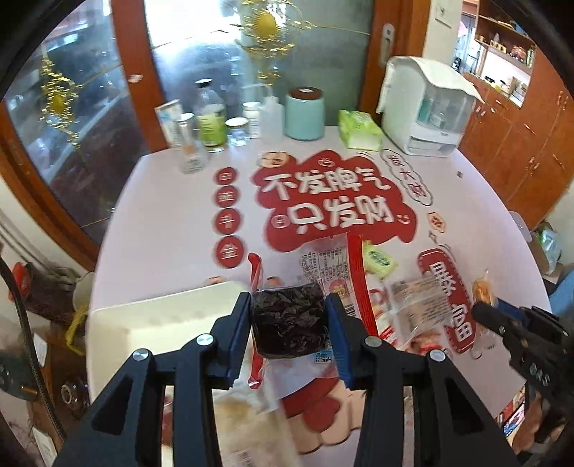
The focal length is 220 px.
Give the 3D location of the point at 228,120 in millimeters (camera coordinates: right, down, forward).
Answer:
(-146, -315, 490)

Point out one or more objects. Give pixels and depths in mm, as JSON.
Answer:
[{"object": "dark seaweed packet", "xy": [290, 319], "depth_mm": 98}, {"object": "white box", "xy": [161, 323], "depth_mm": 273}, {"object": "worktop", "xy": [161, 200], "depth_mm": 423}, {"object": "mint canister", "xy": [305, 113], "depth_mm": 470}, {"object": "red-edged packet", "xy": [337, 266], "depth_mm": 120}, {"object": "green tissue pack", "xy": [359, 129], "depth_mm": 478}]

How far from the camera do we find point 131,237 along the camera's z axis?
372 mm

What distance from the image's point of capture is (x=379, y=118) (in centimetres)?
57.6

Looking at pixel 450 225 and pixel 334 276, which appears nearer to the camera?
pixel 334 276

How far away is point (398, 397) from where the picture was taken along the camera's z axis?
4.6 centimetres

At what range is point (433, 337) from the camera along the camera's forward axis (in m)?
0.25

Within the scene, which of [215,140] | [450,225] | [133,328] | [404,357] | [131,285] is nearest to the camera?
[404,357]

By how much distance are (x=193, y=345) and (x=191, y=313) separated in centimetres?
23.0

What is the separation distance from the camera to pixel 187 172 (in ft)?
1.54

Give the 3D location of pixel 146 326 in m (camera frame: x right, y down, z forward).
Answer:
(-0.210, 0.126, 0.269)

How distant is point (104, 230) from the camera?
0.81 metres

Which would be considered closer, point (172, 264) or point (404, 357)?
point (404, 357)

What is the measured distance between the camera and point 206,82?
0.37 meters

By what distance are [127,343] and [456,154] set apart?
103.7 centimetres

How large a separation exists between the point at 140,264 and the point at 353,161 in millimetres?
517

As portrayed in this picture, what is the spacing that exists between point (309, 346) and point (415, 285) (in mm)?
253

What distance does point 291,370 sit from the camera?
0.26 m
